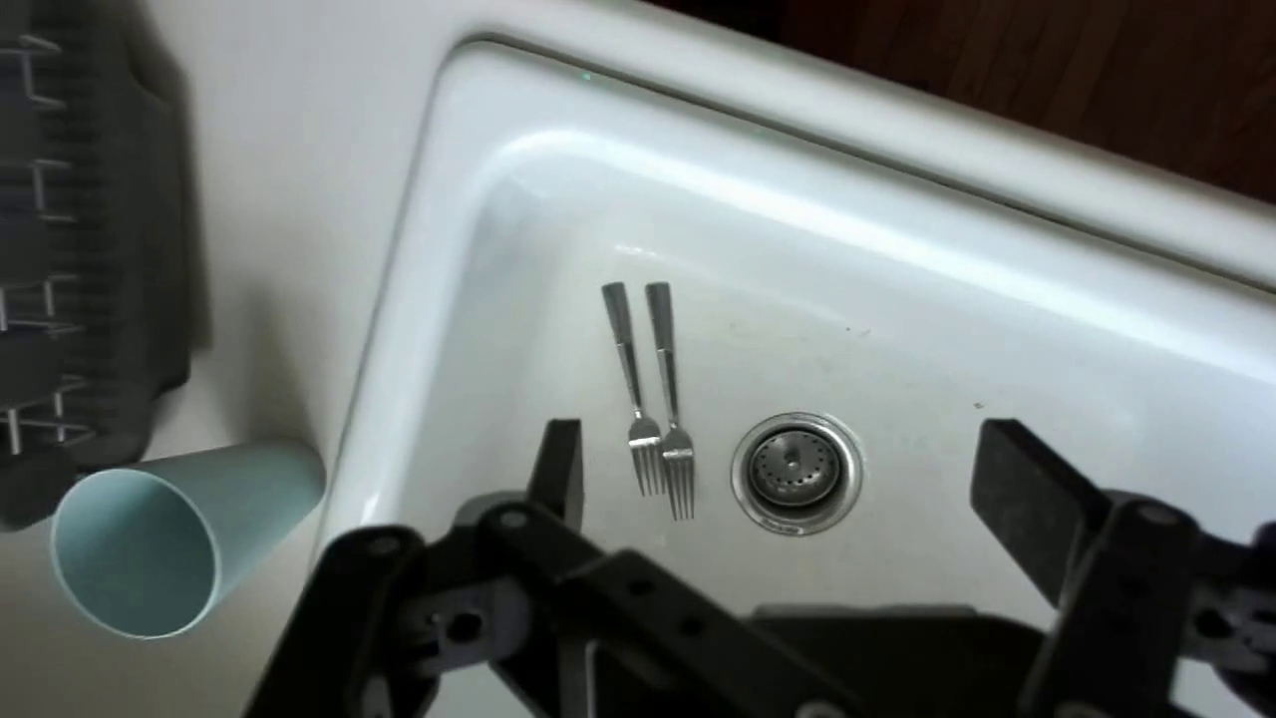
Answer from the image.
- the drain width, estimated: 4.5 in.
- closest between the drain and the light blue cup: The light blue cup.
